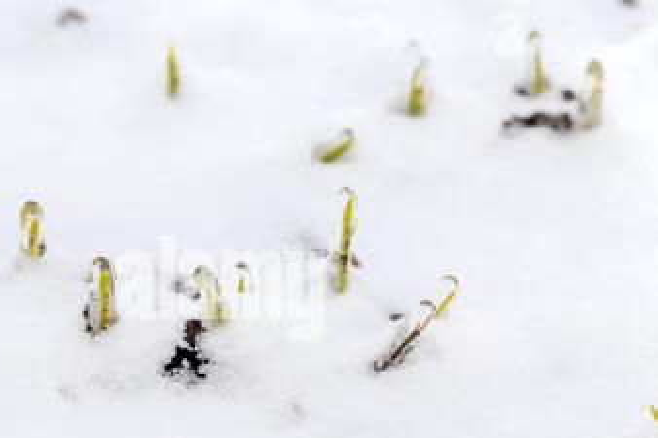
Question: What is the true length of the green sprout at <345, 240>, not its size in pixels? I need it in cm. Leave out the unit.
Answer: 3.2

